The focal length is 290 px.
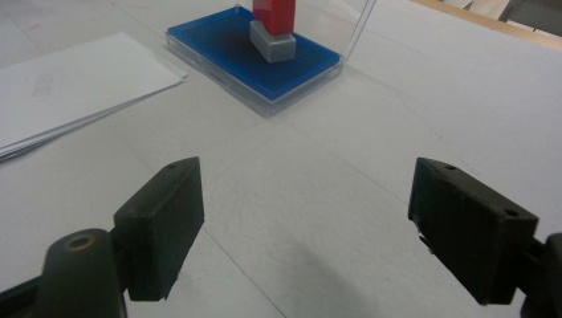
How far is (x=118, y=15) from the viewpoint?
1.000 ft

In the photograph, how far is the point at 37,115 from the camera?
0.634 feet

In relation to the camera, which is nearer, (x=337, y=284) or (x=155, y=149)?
(x=337, y=284)

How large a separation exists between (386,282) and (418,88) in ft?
0.576

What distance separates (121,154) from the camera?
17.9cm

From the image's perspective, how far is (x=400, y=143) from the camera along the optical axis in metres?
0.200

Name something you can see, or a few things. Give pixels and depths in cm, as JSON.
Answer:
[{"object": "red-and-grey stamp", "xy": [275, 24], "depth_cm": 21.3}]

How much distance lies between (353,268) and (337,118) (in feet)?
0.362

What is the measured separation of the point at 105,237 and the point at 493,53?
14.50 inches

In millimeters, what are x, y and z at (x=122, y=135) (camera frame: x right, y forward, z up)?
(-104, 189, 15)

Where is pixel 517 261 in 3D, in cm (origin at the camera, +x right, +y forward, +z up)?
(5.4, 6.6, -2.4)

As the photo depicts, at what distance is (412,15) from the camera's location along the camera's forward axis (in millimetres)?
353

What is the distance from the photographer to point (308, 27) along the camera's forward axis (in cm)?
31.1

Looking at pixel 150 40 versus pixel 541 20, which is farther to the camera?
pixel 541 20

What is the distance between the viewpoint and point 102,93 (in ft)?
0.702

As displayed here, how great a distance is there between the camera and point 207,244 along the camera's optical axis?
0.472 ft

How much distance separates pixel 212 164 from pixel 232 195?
26 mm

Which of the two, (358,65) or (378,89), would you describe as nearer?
(378,89)
